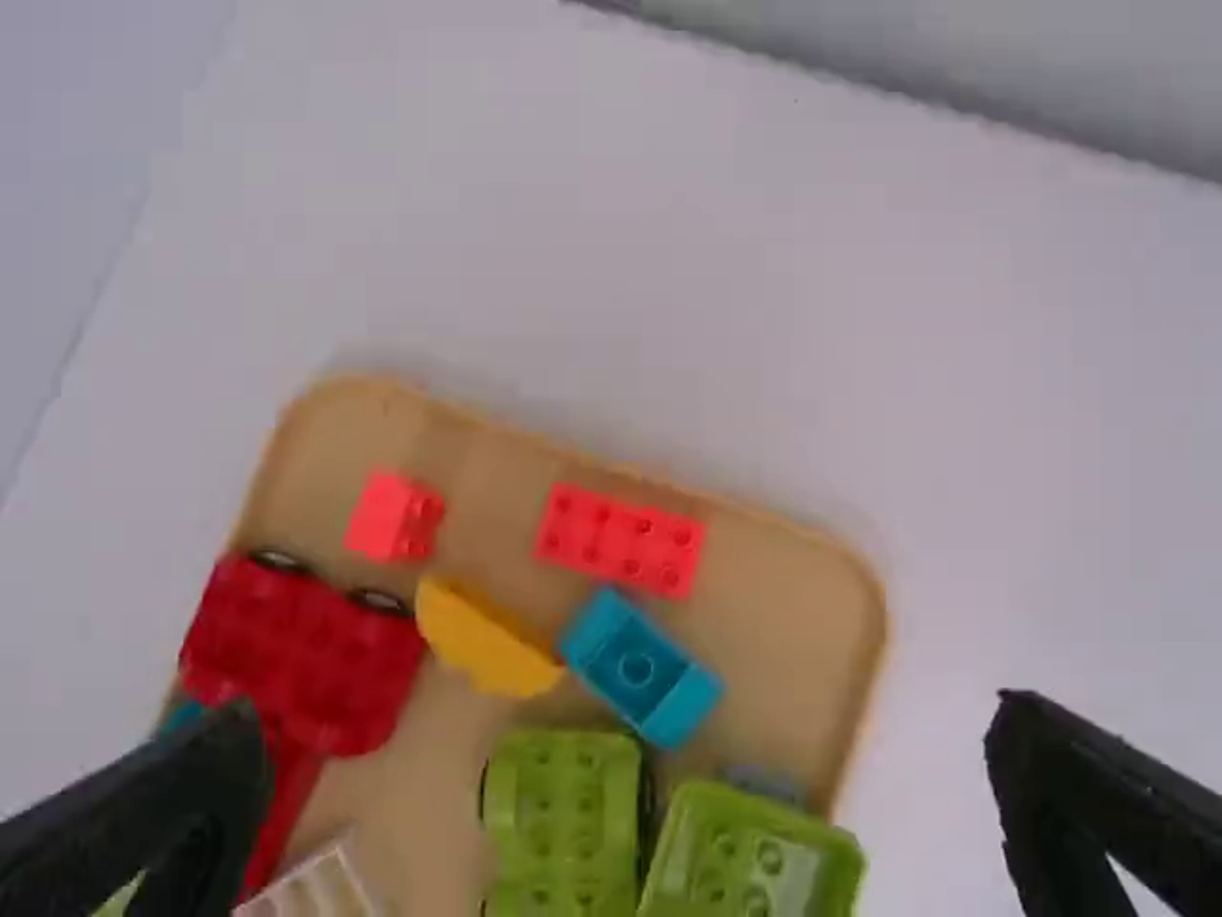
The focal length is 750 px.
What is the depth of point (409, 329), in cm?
34.0
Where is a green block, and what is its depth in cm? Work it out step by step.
Position in the image: (753, 860)
Edge pixels: (655, 848), (860, 848)
Size in pixels = 860 - 655 = 205 px
Physical size ≈ 6.6 cm
Depth = focal length * physical size / size in pixels = 750 * 6.6 / 205 = 24.1 cm
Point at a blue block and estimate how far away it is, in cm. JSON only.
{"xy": [642, 669], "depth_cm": 28.2}
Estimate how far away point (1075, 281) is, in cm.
30.4
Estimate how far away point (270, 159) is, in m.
0.364
